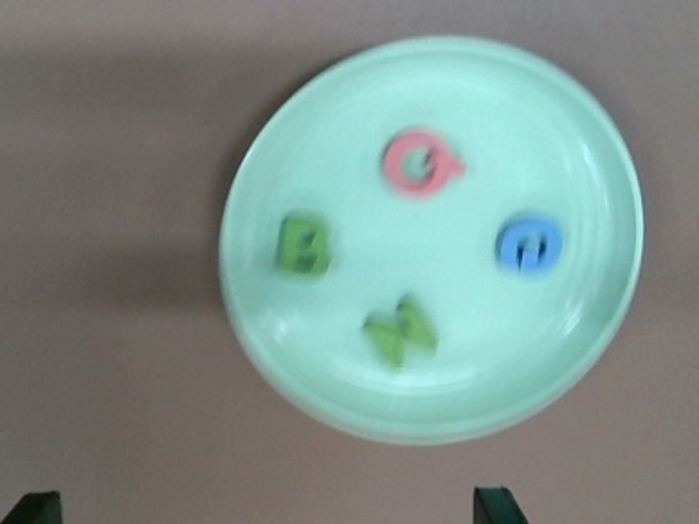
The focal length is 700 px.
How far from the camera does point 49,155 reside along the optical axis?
0.329 m

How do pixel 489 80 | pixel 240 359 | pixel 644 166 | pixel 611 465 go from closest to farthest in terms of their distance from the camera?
pixel 489 80, pixel 644 166, pixel 240 359, pixel 611 465

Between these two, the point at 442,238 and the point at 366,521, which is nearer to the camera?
the point at 442,238

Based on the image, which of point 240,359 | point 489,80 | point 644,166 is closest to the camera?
point 489,80

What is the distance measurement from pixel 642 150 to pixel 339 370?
186 mm

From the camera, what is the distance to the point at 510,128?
332 millimetres

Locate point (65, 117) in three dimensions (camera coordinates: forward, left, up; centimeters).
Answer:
(32.3, 13.5, 6.9)

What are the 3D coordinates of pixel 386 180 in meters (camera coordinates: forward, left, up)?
(0.339, -0.018, 0.039)

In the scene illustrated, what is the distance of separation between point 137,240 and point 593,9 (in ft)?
0.797

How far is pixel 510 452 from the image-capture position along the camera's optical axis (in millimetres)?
402

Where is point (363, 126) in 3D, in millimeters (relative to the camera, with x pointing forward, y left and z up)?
(329, -6, 64)

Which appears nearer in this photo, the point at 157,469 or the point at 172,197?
the point at 172,197

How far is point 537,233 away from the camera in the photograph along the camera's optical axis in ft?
1.146

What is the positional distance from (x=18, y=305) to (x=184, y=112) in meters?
0.136

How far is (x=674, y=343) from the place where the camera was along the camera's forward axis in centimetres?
38.2

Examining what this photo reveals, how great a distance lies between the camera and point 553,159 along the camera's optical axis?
0.337 meters

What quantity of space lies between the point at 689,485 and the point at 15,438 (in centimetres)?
38.6

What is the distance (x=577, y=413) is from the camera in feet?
1.294

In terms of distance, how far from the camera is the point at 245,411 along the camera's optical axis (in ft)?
1.259

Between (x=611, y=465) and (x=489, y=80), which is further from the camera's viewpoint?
(x=611, y=465)

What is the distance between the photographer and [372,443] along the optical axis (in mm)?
394

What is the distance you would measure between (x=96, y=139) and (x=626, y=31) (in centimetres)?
25.3

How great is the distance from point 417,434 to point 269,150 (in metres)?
0.165
